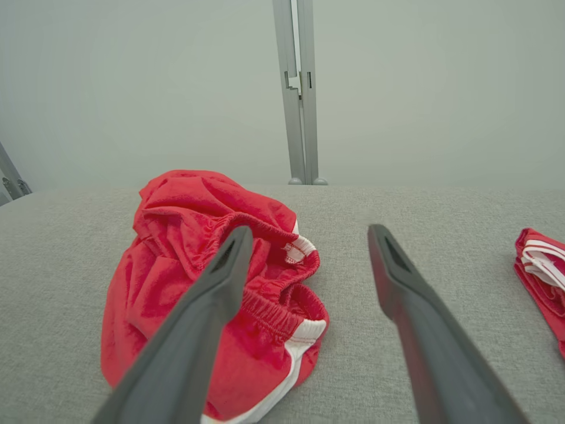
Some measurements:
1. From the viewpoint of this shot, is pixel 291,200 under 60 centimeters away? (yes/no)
Yes.
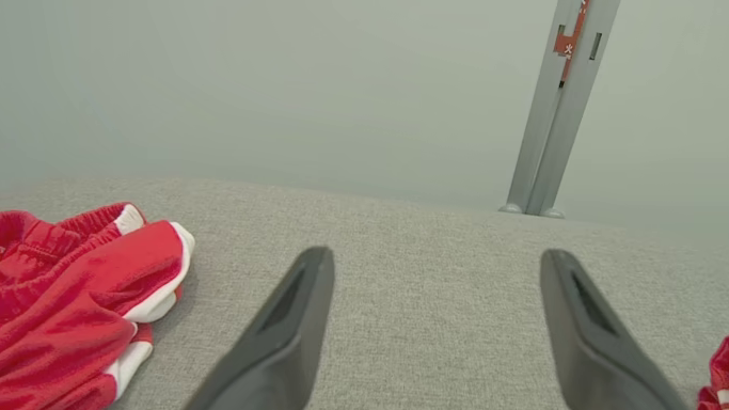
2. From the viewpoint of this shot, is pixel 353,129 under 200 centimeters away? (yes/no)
Yes.
